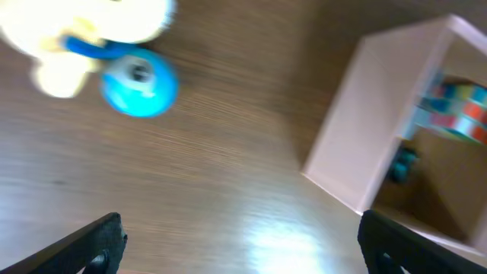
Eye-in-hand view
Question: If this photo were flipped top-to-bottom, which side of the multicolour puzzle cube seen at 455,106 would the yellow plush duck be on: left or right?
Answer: Left

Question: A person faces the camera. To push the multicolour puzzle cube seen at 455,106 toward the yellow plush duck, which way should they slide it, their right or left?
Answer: Right

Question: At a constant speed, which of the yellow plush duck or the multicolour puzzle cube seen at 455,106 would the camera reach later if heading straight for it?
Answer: The multicolour puzzle cube

